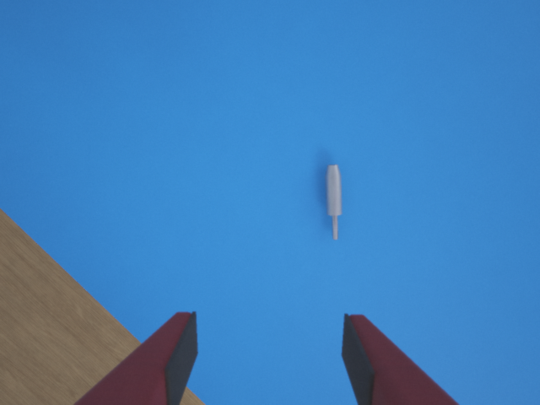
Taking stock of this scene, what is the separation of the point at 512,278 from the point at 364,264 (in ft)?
0.349

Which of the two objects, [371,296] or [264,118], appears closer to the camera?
[264,118]

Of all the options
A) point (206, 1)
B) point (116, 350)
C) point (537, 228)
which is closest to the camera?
point (206, 1)

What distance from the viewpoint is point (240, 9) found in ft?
0.528

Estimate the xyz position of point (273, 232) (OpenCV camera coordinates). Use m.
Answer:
(0.003, 0.021, 0.190)

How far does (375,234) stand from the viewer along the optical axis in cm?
19.0

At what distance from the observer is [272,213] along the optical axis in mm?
187

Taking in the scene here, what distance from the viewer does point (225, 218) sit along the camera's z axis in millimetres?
188

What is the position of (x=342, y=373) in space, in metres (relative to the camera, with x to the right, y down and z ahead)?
(0.057, 0.133, 0.214)

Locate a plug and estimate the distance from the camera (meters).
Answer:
(333, 196), 0.174 meters

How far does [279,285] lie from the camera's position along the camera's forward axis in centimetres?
19.8

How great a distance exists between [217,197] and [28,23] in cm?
15.1

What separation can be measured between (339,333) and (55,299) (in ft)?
3.988

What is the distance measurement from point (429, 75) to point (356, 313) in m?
0.167

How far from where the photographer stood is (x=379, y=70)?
0.168 meters

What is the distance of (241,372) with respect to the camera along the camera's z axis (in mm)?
214

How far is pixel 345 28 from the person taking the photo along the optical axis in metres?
0.163

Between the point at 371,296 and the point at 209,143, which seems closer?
the point at 209,143
